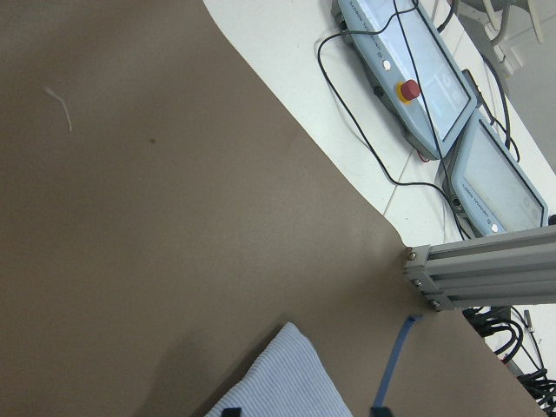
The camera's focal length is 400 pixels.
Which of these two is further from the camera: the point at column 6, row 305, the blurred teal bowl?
I'd need a view that shows the blurred teal bowl, and this one doesn't.
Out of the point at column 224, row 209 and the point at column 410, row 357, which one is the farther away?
The point at column 410, row 357
